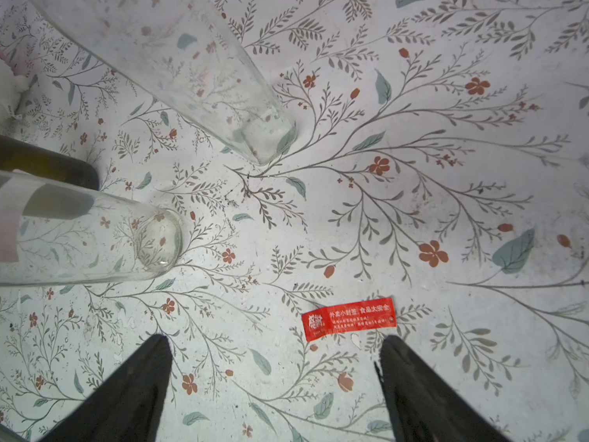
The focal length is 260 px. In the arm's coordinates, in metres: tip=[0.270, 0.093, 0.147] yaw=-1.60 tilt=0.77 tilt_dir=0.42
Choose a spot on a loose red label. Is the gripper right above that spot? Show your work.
Loose red label: pixel (350, 317)
Spot straight below the gripper: (340, 302)
Error right in the picture ~ 0.007 m
Error up in the picture ~ -0.011 m
Picture right, in the arm's axes = (cos(yaw), sin(yaw)) = (cos(-1.60), sin(-1.60)) = (-0.029, -1.000)
Picture up, in the arm's axes = (-sin(yaw), cos(yaw)) = (1.000, -0.029)
Move = error right * picture right + error up * picture up = 0.007 * (-0.029, -1.000) + (-0.011) * (1.000, -0.029) = (-0.011, -0.007) m
Target = tip + move = (0.270, 0.093) + (-0.011, -0.007) = (0.259, 0.086) m
Distance to move = sqrt((-0.011)**2 + (-0.007)**2) = 0.013 m
Lined up (within 0.02 m)? 0.013 < 0.02, so yes
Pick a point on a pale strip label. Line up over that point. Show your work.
Pale strip label: pixel (2, 224)
Spot straight below the gripper: (340, 302)
Error right in the picture ~ -0.183 m
Error up in the picture ~ 0.050 m
Picture right, in the arm's axes = (cos(yaw), sin(yaw)) = (cos(-1.60), sin(-1.60)) = (-0.029, -1.000)
Picture up, in the arm's axes = (-sin(yaw), cos(yaw)) = (1.000, -0.029)
Move = error right * picture right + error up * picture up = -0.183 * (-0.029, -1.000) + 0.050 * (1.000, -0.029) = (0.055, 0.182) m
Target = tip + move = (0.270, 0.093) + (0.055, 0.182) = (0.325, 0.275) m
Distance to move = sqrt(0.055**2 + 0.182**2) = 0.190 m
Lined up before moving (within 0.02 m)? 0.190 >= 0.02, so no
